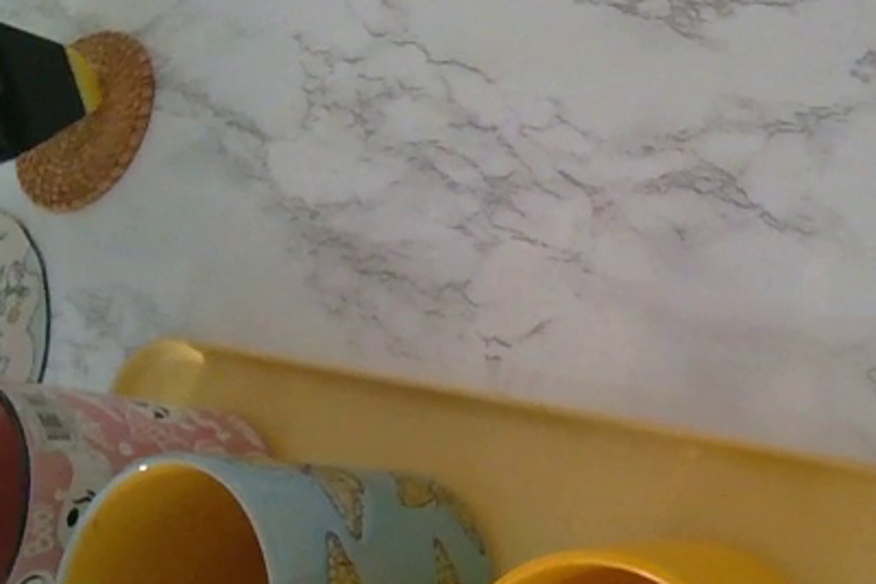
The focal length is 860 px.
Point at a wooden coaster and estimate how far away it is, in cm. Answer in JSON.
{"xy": [70, 168], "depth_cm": 47.1}
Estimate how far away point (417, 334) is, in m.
0.350
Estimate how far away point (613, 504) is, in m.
0.294
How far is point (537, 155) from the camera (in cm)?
34.4
